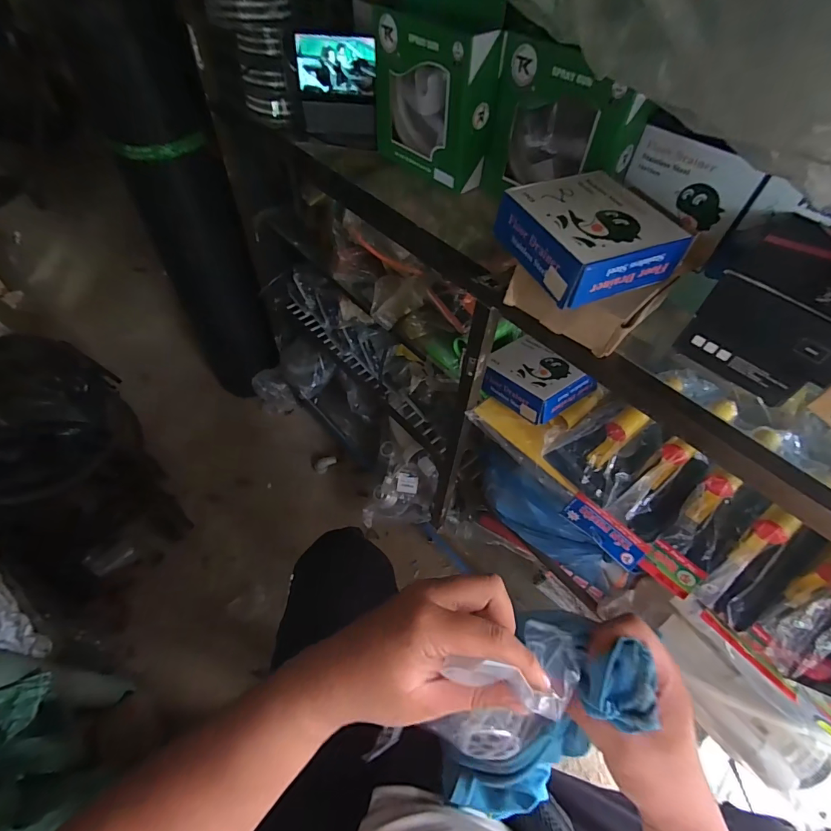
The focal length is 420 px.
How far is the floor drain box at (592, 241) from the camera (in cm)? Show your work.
Edge pixels: (494, 234), (693, 235)
Real size ~ 20.4 cm
Size in pixels = sqrt((693 - 494)**2 + (235 - 234)**2) = 199 px
Distance from the camera = focal length * real size / size in pixels = 420 * 20.4 / 199 = 43.1 cm
